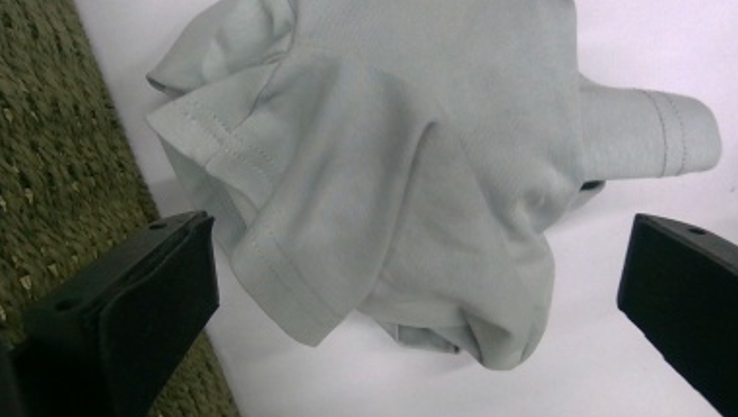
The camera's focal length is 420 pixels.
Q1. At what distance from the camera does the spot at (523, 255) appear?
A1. approx. 6.2 in

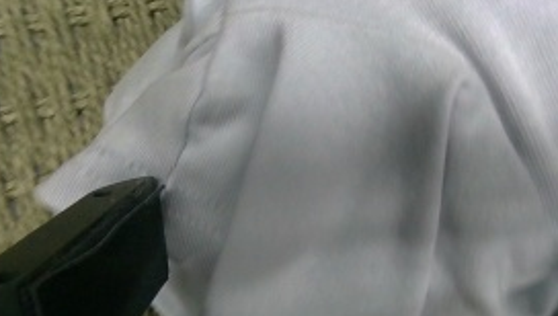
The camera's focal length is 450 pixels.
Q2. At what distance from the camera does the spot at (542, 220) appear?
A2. approx. 3.1 in

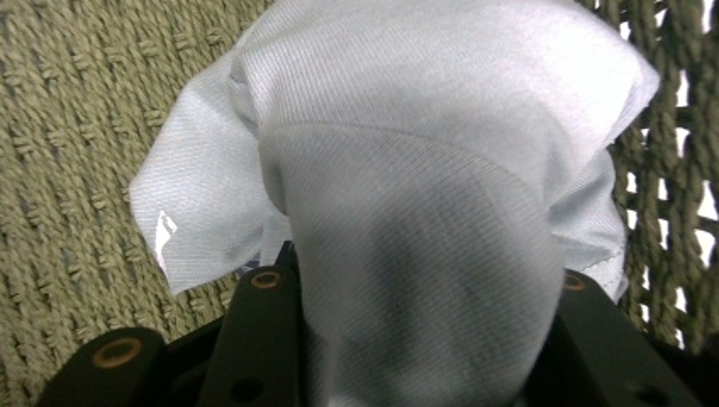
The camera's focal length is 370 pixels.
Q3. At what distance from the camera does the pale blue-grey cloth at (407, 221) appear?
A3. approx. 2.5 in

